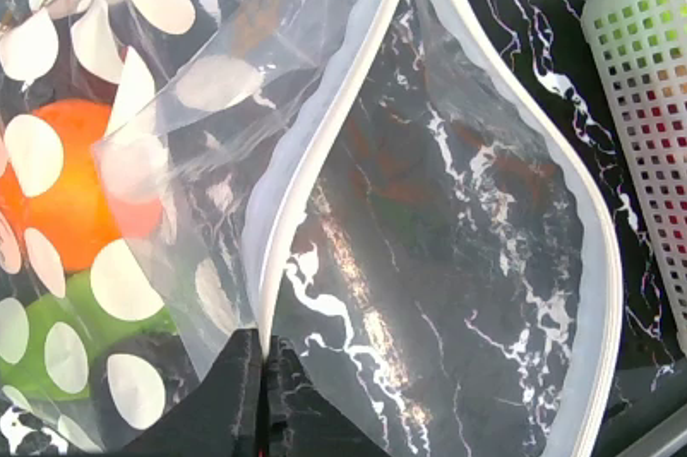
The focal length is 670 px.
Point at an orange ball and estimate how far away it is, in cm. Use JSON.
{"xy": [50, 192], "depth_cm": 25.2}
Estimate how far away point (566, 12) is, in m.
0.445
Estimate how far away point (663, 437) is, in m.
0.484
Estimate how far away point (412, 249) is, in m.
0.404
